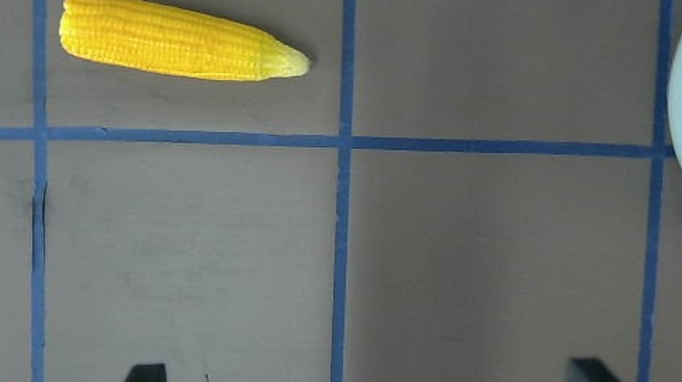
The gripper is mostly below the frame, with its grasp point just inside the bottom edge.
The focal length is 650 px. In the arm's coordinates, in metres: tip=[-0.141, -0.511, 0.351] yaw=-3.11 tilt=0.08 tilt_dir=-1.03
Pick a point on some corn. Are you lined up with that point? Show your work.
Corn: at (104, 28)
Where the gripper would land: (343, 200)
Gap right in the image ≈ -0.169 m
Gap up in the image ≈ 0.129 m
Image right, in the arm's axes = (cos(yaw), sin(yaw)) = (cos(-3.11), sin(-3.11)) = (-1.000, -0.032)
Image up, in the arm's axes = (-sin(yaw), cos(yaw)) = (0.032, -1.000)
Move = gap right · image right + gap up · image up = -0.169 · (-1.000, -0.032) + 0.129 · (0.032, -1.000) = (0.173, -0.124) m
Goal = tip + move = (-0.141, -0.511) + (0.173, -0.124) = (0.032, -0.635) m
Length of the move = √(0.173² + (-0.124)²) = 0.213 m
Lined up (within 0.02 m)? 0.213 ≥ 0.02, so no
